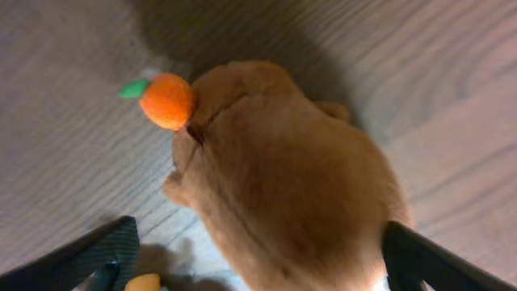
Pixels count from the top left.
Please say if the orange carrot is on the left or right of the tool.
Left
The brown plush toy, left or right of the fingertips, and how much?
Right by 0.01 metres
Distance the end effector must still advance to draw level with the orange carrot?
0.02 metres
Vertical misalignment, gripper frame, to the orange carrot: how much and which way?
Up by 0.05 metres
